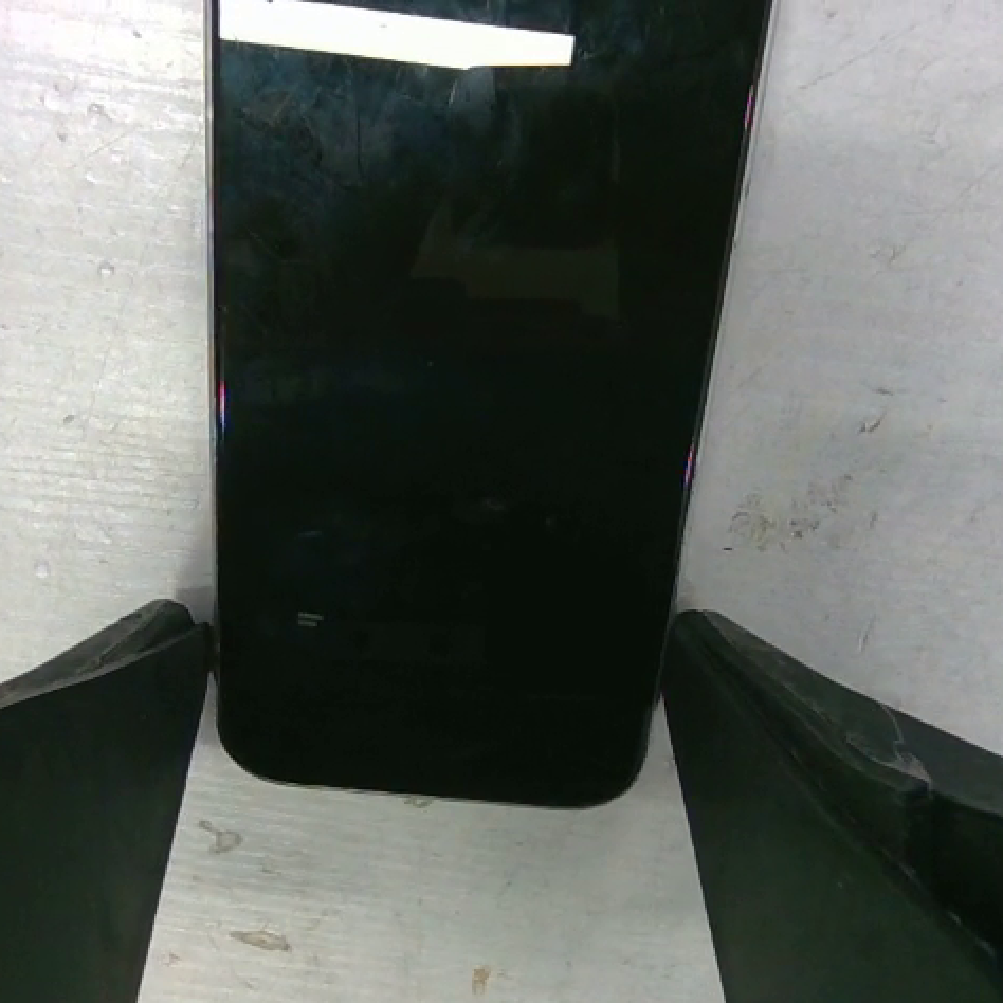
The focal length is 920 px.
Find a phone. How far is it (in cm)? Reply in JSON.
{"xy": [483, 149], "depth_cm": 12.3}
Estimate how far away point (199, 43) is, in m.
0.12
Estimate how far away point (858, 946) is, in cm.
7.9
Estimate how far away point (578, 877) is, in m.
0.17
